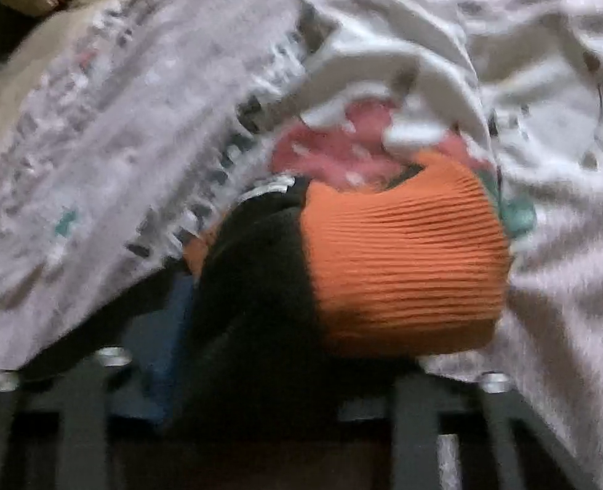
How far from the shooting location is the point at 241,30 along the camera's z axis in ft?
0.79

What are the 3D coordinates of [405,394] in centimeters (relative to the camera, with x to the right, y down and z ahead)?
(2.3, 3.3, 7.6)

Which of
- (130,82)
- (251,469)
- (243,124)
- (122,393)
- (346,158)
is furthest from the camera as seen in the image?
(130,82)

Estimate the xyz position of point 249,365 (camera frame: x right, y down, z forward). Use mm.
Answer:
(-11, 27, 80)

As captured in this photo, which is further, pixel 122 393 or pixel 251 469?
pixel 251 469

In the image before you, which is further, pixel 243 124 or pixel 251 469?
pixel 243 124

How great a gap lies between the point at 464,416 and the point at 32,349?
0.25 metres

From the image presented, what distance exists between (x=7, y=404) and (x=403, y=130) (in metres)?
0.16

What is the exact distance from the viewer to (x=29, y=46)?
88.5 cm

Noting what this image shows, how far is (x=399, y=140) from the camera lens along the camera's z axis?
0.14m

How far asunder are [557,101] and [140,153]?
0.24 meters

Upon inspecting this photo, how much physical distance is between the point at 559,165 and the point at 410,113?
2.59 inches

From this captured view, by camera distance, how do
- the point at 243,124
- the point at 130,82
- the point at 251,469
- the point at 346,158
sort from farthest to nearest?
1. the point at 130,82
2. the point at 243,124
3. the point at 346,158
4. the point at 251,469

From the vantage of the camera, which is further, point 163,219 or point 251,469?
point 163,219

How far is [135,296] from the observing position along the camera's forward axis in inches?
6.50

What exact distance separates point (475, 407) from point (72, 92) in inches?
18.28

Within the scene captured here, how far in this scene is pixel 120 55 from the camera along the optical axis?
0.33m

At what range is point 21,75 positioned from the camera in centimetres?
71.3

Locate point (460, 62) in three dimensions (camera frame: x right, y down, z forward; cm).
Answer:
(7.2, -7.5, 14.0)

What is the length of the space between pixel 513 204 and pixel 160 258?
155mm

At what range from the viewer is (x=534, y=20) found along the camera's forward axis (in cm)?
12.5

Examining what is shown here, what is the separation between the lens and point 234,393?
8.2 centimetres

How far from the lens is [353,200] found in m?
0.09
